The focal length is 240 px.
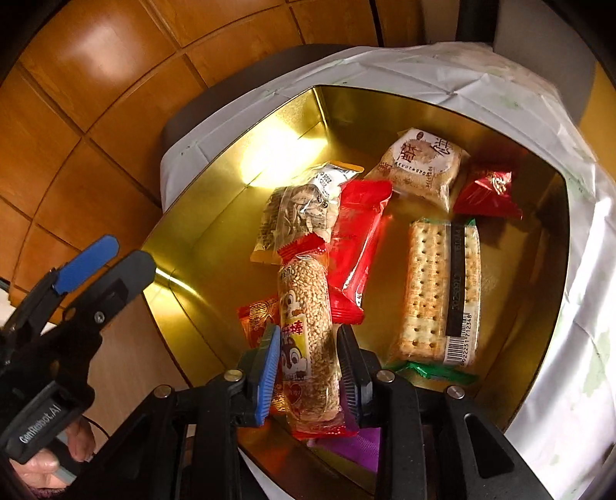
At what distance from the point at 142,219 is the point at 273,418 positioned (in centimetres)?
90.8

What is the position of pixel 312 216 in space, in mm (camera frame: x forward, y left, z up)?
(160, -4, 36)

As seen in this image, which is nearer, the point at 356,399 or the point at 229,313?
the point at 356,399

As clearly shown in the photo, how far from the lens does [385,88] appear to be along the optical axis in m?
0.26

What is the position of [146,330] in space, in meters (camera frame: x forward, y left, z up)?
(0.893, 0.741, -0.287)

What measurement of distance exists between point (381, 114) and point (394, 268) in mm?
166

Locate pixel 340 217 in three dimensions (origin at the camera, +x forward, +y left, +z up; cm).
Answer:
(16.8, -2.5, 3.7)

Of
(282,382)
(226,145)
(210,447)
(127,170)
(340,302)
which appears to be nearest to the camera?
(210,447)

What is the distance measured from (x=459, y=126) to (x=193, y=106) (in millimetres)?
638

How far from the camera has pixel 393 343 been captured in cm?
12.5

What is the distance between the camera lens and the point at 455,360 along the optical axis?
101 millimetres

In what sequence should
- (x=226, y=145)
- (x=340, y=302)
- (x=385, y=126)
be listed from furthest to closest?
1. (x=226, y=145)
2. (x=385, y=126)
3. (x=340, y=302)

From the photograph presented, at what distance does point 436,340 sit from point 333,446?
3.11 inches

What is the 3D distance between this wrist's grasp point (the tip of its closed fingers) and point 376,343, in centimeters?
4.7

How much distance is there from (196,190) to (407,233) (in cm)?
18.8

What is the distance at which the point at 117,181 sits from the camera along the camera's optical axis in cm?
57.3

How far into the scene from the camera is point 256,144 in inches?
8.55

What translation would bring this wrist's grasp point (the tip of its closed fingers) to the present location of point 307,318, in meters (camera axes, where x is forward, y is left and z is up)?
(-0.010, 0.001, 0.011)

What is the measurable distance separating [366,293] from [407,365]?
0.06 meters

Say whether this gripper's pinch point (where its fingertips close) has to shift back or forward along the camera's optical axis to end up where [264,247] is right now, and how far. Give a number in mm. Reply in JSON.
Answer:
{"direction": "forward", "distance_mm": 56}

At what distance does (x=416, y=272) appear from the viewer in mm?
128

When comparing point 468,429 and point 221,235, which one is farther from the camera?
point 221,235

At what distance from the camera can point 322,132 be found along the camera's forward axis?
244 mm

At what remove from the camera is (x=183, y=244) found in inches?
8.53

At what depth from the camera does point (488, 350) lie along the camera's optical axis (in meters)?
0.11

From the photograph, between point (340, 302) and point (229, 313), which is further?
point (229, 313)

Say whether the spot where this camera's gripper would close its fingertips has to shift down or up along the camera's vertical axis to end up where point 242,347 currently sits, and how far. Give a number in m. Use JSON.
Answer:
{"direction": "down", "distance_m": 0.024}
